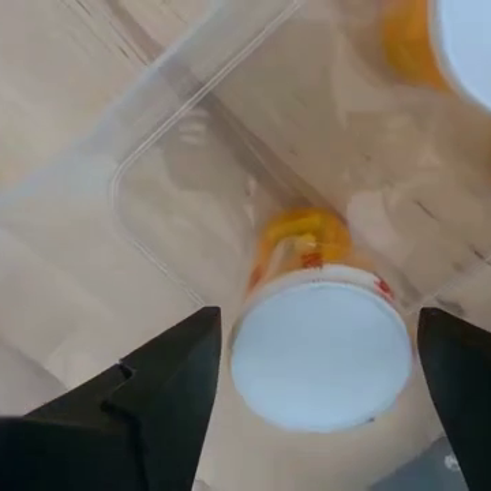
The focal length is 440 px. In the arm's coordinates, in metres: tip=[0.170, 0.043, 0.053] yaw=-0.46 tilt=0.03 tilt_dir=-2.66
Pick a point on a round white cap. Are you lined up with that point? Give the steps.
Round white cap: pixel (321, 348)
Going straight down, the gripper lands at: (326, 324)
Offset right in the picture ~ -0.001 m
Offset up in the picture ~ -0.003 m
Picture right, in the arm's axes = (cos(yaw), sin(yaw)) = (cos(-0.46), sin(-0.46)) = (0.896, -0.444)
Picture up, in the arm's axes = (-sin(yaw), cos(yaw)) = (0.444, 0.896)
Move = offset right * picture right + offset up * picture up = -0.001 * (0.896, -0.444) + (-0.003) * (0.444, 0.896) = (-0.002, -0.002) m
New position = tip + move = (0.170, 0.043) + (-0.002, -0.002) = (0.168, 0.041) m
Distance to move = sqrt((-0.002)**2 + (-0.002)**2) = 0.003 m
Lined up (within 0.02 m)? 0.003 < 0.02, so yes
